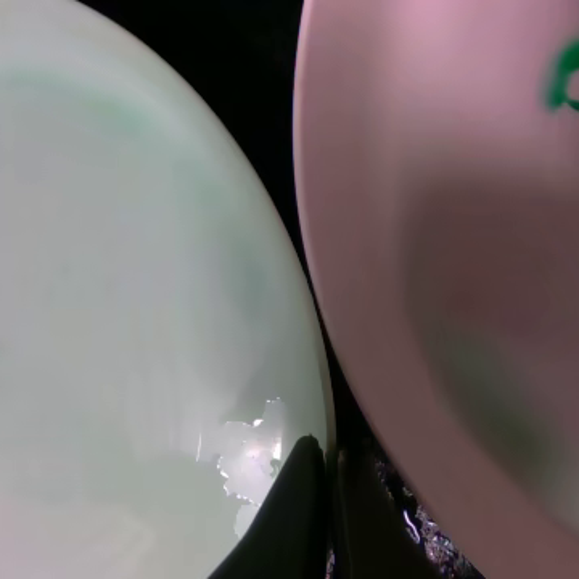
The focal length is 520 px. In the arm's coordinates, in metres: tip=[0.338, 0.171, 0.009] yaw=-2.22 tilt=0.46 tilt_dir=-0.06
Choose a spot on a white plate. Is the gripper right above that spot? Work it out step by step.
White plate: pixel (131, 306)
Spot straight below the gripper: (327, 465)
Offset right in the image: about -0.042 m
Offset up in the image: about 0.030 m
Image right, in the arm's axes = (cos(yaw), sin(yaw)) = (cos(-2.22), sin(-2.22)) = (-0.605, -0.797)
Image up, in the arm's axes = (-sin(yaw), cos(yaw)) = (0.797, -0.605)
Move = offset right * image right + offset up * image up = -0.042 * (-0.605, -0.797) + 0.030 * (0.797, -0.605) = (0.049, 0.015) m
Goal = tip + move = (0.338, 0.171) + (0.049, 0.015) = (0.387, 0.186) m
Distance to move = sqrt(0.049^2 + 0.015^2) = 0.051 m
Lined up (within 0.02 m)? 0.051 >= 0.02, so no
